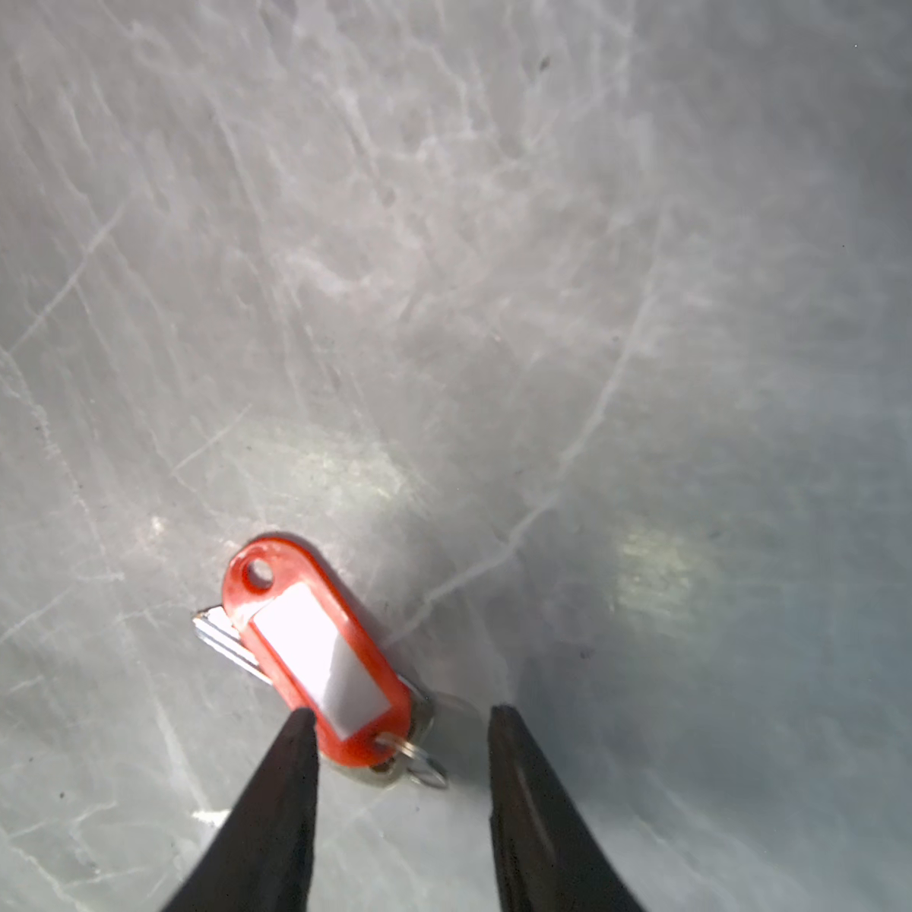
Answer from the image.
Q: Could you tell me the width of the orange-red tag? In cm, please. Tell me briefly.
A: Side to side, the width of the orange-red tag is about 2.3 centimetres.
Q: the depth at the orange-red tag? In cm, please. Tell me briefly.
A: The distance between the lens and the orange-red tag is 10.4 centimetres.
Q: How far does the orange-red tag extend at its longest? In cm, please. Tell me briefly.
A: The longest side of the orange-red tag is approximately 5.0 centimetres.
